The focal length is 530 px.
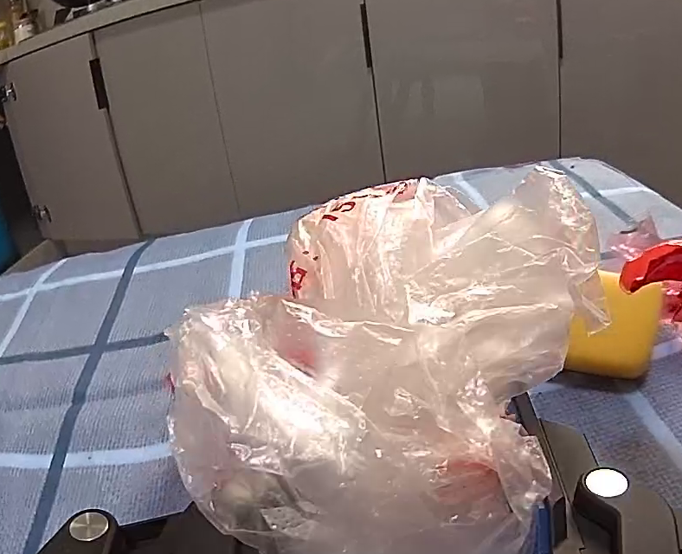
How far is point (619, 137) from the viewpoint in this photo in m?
1.07

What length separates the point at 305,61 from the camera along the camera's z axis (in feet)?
3.94

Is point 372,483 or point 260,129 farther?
point 260,129

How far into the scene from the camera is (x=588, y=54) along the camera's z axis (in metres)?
1.00

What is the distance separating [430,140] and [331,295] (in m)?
1.18

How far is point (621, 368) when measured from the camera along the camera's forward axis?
231mm

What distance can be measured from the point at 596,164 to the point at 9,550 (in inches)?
22.88

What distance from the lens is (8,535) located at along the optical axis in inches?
8.56

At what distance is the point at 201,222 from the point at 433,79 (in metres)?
0.79

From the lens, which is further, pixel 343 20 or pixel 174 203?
pixel 174 203

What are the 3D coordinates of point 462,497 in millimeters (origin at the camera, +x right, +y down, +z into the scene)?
(17, 32, 72)

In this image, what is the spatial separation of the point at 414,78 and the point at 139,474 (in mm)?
1088

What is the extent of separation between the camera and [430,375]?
81mm

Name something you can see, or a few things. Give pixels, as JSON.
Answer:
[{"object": "clear plastic bag", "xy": [372, 378]}]

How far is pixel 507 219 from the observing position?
3.96 inches

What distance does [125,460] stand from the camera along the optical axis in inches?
10.28

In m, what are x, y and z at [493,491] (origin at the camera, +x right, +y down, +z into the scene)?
(0.021, 0.032, 0.072)

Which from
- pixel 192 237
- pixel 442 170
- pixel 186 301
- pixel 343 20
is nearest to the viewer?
pixel 186 301
